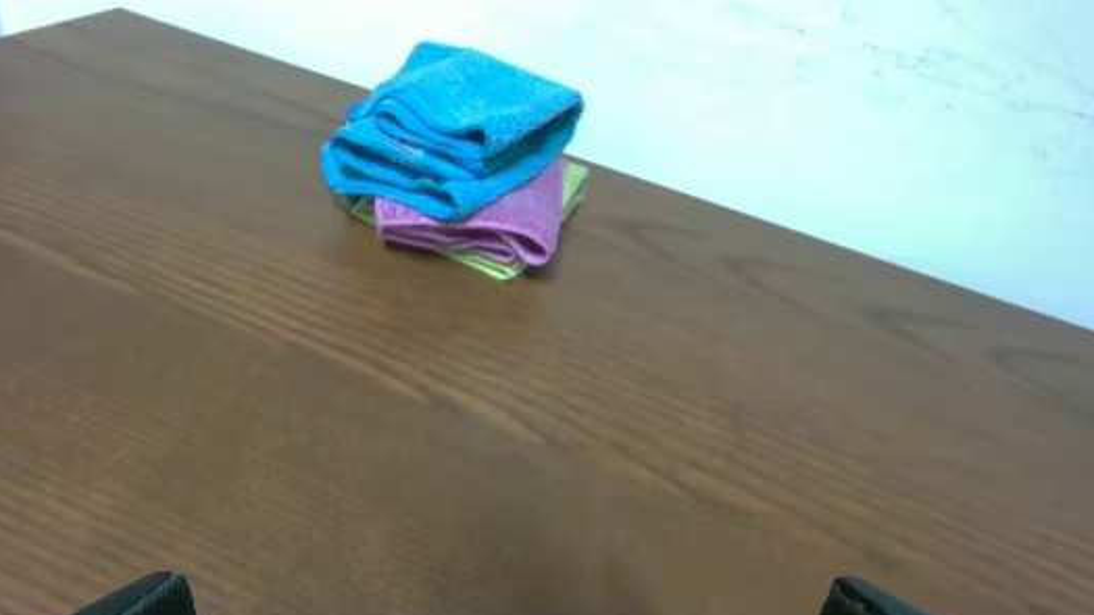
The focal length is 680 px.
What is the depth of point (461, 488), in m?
0.298
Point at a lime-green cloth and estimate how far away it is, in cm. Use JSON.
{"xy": [359, 205], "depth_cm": 42.6}
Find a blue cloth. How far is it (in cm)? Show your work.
Position in the image: (461, 128)
Opposite edges: (359, 103), (535, 173)
Apparent size = sqrt((535 - 359)^2 + (173 - 103)^2) = 189 px
True size: about 11.4 cm
Depth = focal length * true size / apparent size = 680 * 11.4 / 189 = 41.0 cm
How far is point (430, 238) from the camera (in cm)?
40.1
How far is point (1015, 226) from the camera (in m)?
0.553
